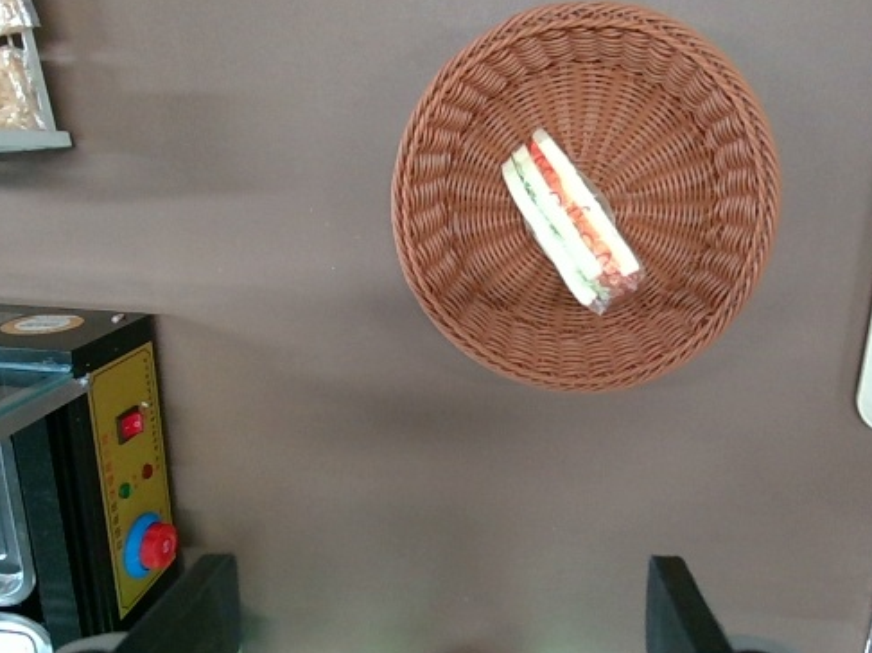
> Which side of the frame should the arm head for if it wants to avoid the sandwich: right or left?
left
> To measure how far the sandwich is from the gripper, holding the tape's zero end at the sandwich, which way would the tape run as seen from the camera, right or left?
left
